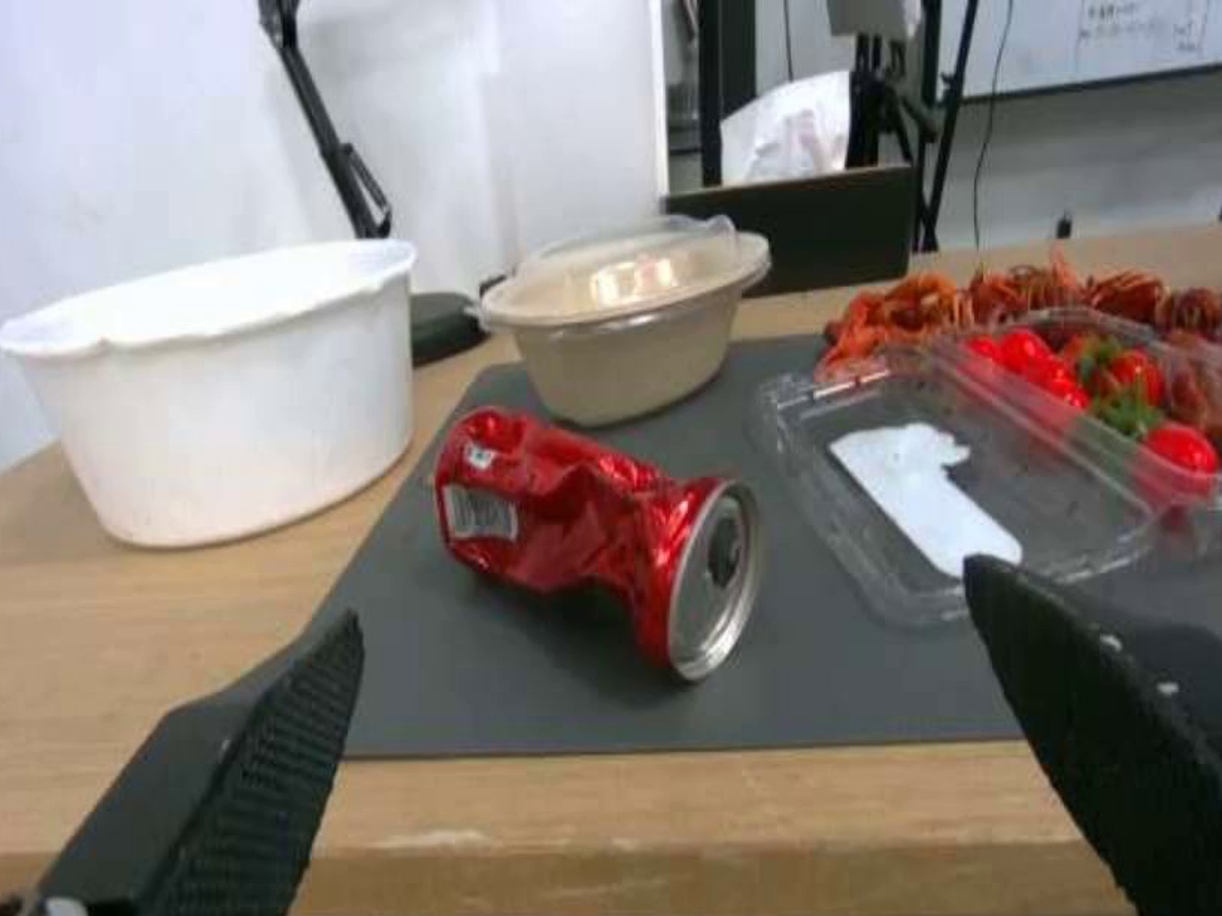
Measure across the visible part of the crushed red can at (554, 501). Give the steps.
True size: about 13.1 cm
Endpoints: (444, 446), (753, 601)
Size in the image = sqrt((753 - 444)^2 + (601 - 446)^2) = 346 px
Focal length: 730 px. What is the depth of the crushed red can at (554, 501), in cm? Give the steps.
Depth = focal length * true size / size in the image = 730 * 13.1 / 346 = 27.6 cm
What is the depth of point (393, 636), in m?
0.290
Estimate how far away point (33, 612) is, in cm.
35.2
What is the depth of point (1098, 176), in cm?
254.0
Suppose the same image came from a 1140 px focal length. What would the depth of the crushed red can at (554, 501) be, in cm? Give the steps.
Depth = focal length * true size / size in the image = 1140 * 13.1 / 346 = 43.2 cm
